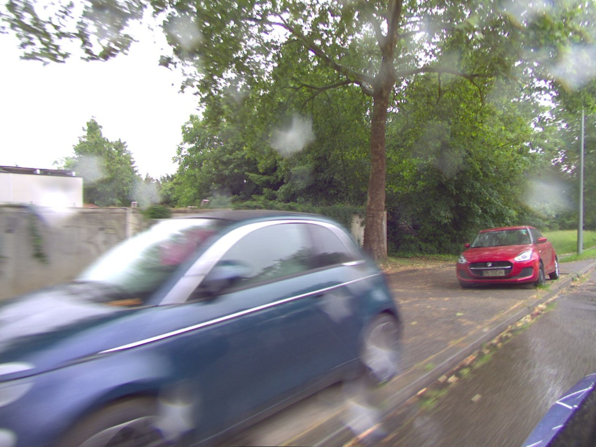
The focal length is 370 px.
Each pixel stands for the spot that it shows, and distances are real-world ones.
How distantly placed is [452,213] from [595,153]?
24.3 m

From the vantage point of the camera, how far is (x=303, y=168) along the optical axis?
22611mm

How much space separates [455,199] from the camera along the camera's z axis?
19.8 metres

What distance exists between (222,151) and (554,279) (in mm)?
26272

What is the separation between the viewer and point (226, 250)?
3.70m

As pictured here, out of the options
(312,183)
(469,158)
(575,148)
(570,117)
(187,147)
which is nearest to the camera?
(469,158)

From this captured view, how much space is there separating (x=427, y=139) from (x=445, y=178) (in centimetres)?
231

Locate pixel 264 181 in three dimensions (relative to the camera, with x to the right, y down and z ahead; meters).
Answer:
(-2.54, -3.01, 27.55)

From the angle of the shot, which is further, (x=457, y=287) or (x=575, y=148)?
(x=575, y=148)

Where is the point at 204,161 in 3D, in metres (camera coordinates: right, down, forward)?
(-7.98, -5.04, 30.80)

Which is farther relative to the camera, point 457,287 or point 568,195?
point 568,195

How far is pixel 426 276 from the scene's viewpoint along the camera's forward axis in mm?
11615

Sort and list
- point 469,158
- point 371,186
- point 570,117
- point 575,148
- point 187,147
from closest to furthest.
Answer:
1. point 371,186
2. point 469,158
3. point 187,147
4. point 575,148
5. point 570,117

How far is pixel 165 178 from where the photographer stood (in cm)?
5373

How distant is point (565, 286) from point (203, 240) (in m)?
9.50

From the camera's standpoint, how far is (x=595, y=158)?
3458 centimetres

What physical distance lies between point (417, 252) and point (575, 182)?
25109mm

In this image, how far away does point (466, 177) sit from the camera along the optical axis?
63.4 feet

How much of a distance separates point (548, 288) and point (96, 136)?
52.0 metres

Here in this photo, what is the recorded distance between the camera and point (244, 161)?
3477 cm

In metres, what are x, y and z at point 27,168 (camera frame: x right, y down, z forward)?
(-14.34, -2.82, 18.55)

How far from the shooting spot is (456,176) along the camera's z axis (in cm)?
1913

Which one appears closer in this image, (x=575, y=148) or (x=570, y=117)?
(x=575, y=148)
